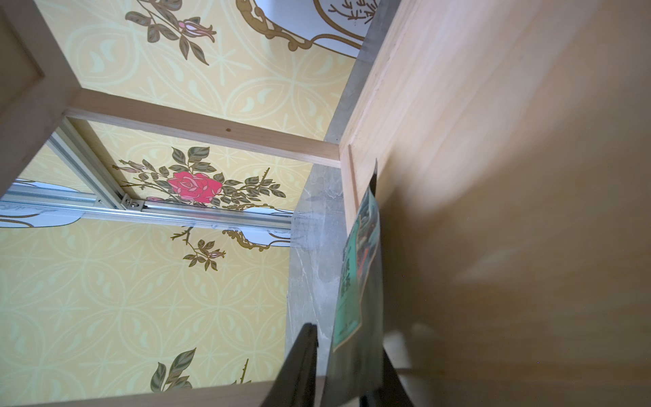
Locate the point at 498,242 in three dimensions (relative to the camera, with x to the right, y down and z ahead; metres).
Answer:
(0.049, 0.011, 0.068)

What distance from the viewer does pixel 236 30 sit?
268 mm

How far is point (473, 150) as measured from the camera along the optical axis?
0.079m

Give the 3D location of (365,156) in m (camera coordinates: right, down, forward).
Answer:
(0.023, -0.032, 0.162)

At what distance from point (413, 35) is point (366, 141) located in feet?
0.203

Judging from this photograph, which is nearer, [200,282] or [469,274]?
[469,274]

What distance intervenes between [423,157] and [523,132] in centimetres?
4.0

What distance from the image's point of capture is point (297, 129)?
39.3 cm

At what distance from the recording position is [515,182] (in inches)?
2.56

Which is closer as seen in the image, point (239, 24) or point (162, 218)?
point (239, 24)

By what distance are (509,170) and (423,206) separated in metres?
0.036

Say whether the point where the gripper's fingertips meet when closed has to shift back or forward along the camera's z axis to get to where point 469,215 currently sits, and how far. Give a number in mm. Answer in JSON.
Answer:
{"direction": "back", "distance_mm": 17}

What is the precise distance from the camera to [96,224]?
20.98 inches

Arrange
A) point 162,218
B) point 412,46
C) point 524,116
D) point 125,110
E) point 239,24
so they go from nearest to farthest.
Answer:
1. point 524,116
2. point 412,46
3. point 125,110
4. point 239,24
5. point 162,218

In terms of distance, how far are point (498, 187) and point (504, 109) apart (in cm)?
2.3

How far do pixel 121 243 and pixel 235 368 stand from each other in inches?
14.87

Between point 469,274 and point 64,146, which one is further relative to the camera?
point 64,146

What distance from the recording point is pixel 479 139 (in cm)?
7.7

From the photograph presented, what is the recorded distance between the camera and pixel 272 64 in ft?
0.992

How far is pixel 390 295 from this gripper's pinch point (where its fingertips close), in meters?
0.035

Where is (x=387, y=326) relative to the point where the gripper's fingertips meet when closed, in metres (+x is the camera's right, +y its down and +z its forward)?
(0.027, 0.005, 0.018)

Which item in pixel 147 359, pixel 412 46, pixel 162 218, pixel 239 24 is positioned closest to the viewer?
pixel 412 46

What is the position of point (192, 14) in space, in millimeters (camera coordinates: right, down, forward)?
(-156, -197, 254)

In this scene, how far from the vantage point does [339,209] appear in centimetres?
26.1

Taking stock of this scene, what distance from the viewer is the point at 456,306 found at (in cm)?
7.8

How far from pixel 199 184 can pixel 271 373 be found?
0.434 meters

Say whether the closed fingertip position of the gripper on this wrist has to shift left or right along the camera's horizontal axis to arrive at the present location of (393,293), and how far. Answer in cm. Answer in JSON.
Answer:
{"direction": "right", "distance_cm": 2.9}
